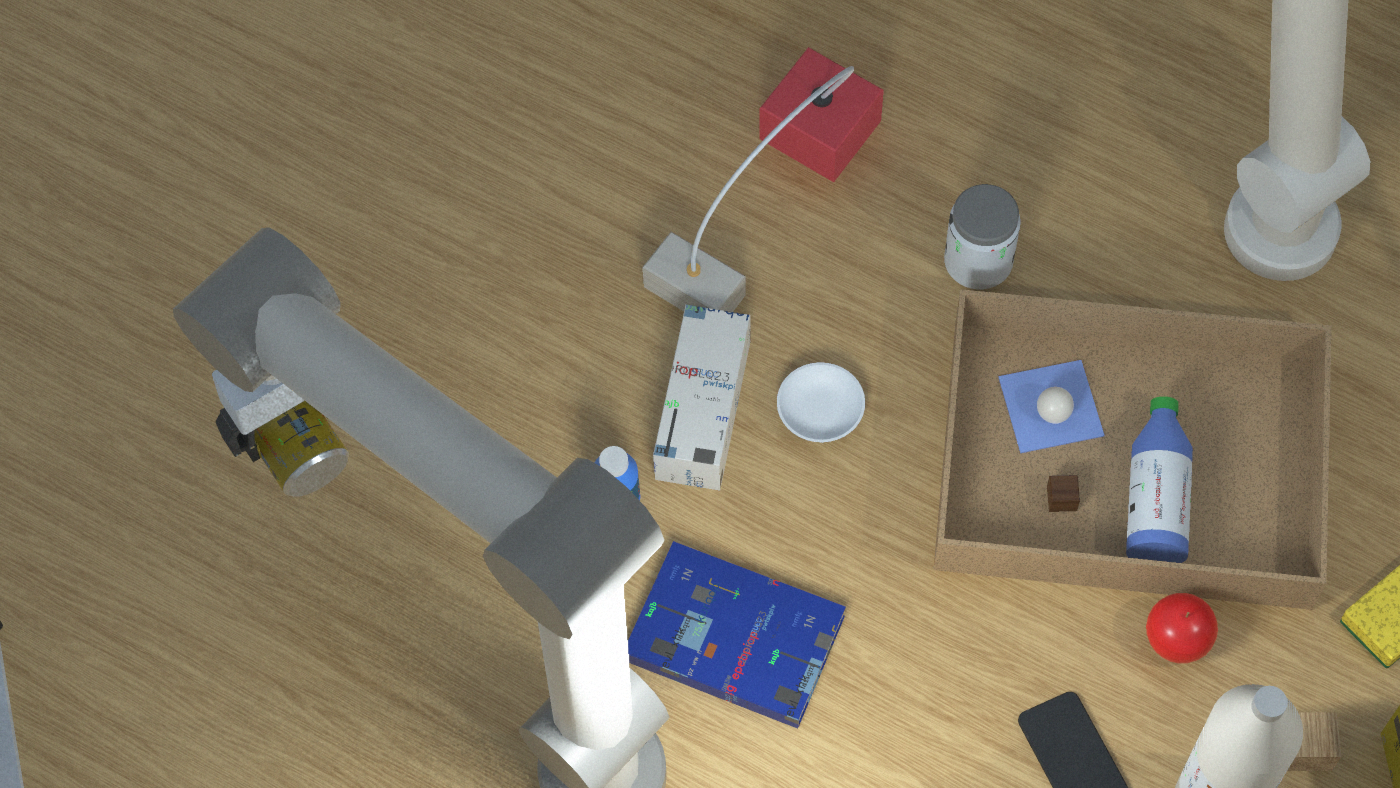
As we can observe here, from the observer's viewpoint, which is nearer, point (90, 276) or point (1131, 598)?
point (1131, 598)

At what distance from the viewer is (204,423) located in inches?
113.64

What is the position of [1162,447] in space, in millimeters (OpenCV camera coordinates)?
(489, 57, 2779)

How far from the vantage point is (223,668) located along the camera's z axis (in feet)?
9.064

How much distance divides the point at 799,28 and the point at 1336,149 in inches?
26.07

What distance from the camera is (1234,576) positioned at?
271.2 centimetres

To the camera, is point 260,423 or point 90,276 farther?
point 90,276

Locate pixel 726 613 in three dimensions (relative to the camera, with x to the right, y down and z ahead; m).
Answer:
(0.028, 0.230, 2.749)

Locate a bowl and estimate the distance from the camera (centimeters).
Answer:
(820, 402), 287.9 centimeters

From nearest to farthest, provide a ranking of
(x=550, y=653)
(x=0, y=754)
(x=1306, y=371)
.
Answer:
(x=550, y=653)
(x=0, y=754)
(x=1306, y=371)

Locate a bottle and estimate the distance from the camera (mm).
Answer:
(1245, 741), 2434 mm

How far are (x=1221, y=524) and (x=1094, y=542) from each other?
138mm

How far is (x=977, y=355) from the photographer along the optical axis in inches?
114.21

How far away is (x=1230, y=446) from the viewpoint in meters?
2.848

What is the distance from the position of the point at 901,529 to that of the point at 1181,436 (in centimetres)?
31.3

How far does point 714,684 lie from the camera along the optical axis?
2.715 meters

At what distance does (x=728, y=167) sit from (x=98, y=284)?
0.726 m

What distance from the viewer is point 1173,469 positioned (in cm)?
276.9

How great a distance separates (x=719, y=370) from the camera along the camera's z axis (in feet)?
9.277
